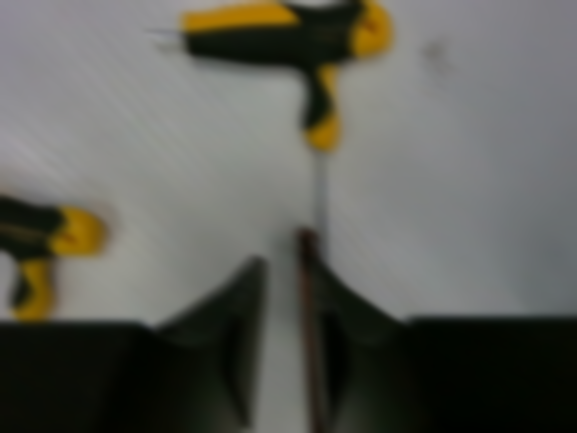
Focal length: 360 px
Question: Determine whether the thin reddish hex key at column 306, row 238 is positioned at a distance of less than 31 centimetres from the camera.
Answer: Yes

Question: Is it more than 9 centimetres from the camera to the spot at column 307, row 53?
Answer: Yes

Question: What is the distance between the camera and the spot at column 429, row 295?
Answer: 17.2 centimetres

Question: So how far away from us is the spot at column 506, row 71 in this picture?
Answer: 15.1 centimetres

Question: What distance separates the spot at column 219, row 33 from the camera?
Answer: 12.9 centimetres

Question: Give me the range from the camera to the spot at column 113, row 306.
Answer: 16.2 centimetres

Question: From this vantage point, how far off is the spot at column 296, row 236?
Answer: 16.1 centimetres

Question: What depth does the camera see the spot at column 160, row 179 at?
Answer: 15.1 centimetres

